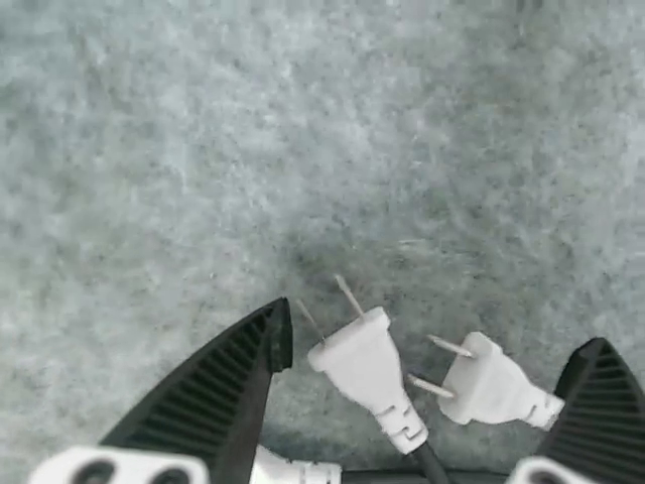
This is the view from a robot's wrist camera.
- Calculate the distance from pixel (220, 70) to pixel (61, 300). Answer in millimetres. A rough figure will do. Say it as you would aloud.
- seventy-seven millimetres
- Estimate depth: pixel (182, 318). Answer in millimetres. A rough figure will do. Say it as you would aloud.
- one hundred twenty-nine millimetres
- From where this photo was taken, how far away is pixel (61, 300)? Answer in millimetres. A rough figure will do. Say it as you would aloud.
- one hundred twenty-seven millimetres
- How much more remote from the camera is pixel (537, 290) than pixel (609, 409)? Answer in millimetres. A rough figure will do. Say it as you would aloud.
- forty-seven millimetres
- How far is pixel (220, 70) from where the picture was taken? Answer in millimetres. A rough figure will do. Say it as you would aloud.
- one hundred twenty-three millimetres
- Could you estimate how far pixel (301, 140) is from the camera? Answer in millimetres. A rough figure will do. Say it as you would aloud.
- one hundred twenty-six millimetres
